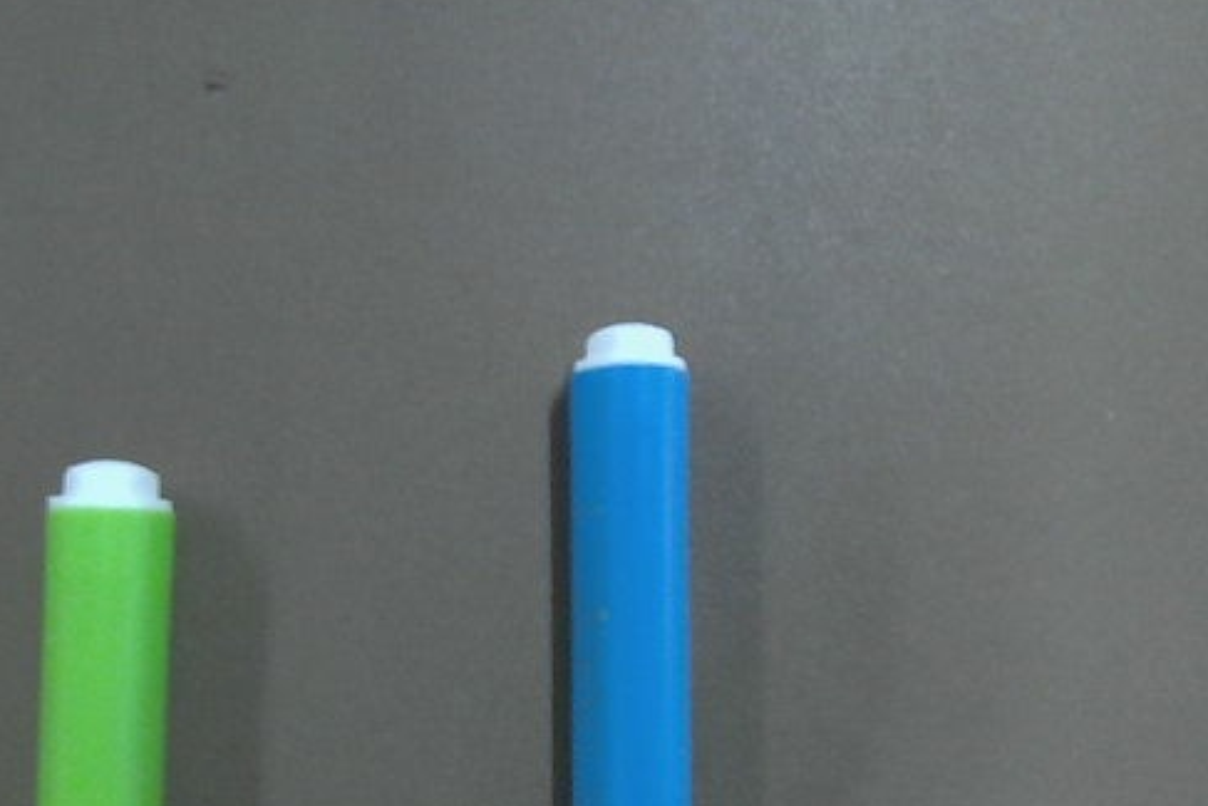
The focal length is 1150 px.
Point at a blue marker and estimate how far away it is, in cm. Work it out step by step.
Pixel: (628, 383)
Edges: (574, 709), (688, 709)
Size in the image = 688 - 574 = 114 px
True size: about 1.5 cm
Depth = focal length * true size / size in the image = 1150 * 1.5 / 114 = 15.1 cm
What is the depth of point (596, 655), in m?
0.149
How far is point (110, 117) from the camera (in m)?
0.162
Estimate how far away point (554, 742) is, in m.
0.158
